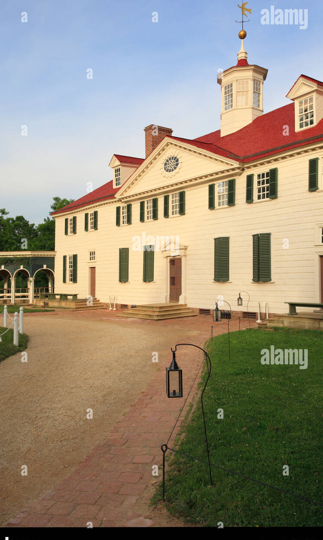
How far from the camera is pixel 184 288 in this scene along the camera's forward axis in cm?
2171

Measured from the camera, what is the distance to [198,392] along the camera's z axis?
24.6 feet

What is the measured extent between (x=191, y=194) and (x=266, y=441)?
17.6m

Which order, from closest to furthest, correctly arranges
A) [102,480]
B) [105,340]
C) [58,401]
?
[102,480], [58,401], [105,340]

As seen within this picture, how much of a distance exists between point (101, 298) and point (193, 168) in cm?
1180

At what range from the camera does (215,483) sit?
4250mm

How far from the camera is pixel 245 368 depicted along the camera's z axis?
8.60m

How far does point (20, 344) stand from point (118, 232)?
1505cm

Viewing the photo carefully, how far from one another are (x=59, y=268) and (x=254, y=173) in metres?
20.3

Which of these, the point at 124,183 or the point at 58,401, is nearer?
the point at 58,401

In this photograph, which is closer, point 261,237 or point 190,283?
point 261,237

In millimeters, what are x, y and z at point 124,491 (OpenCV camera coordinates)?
(-398, 2343, 4335)

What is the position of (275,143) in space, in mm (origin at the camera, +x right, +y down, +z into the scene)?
(5014, -5596, 17957)

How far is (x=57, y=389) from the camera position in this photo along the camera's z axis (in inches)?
323

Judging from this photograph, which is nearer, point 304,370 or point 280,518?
point 280,518

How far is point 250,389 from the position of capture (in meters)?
7.17

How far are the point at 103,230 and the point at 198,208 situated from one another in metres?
9.43

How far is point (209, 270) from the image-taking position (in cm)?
2023

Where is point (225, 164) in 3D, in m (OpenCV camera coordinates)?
(3.04, -4.99, 19.31)

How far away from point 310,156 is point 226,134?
366 inches

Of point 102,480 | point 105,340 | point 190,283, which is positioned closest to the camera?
point 102,480

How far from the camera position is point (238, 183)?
62.4 ft

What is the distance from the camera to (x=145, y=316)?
20493 millimetres
